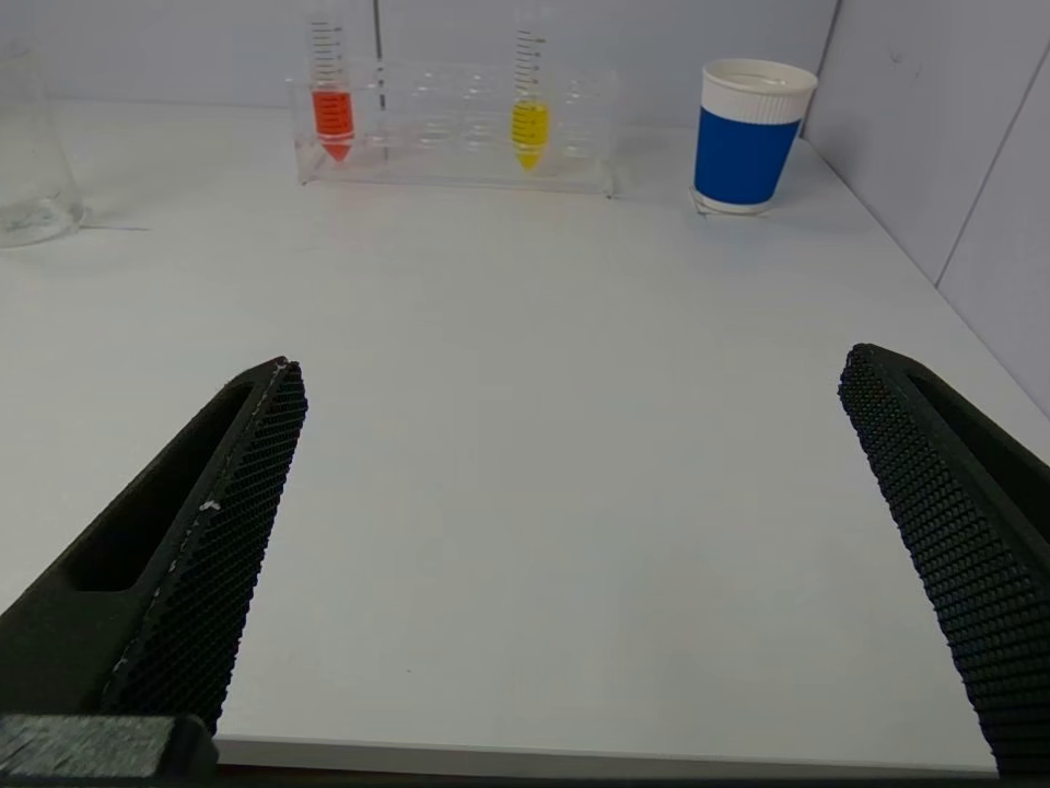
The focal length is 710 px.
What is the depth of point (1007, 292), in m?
0.38
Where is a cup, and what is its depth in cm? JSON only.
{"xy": [758, 91], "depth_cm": 45.4}
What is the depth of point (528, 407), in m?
0.34
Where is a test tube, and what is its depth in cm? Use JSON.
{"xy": [340, 138], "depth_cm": 52.4}
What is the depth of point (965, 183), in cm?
42.3
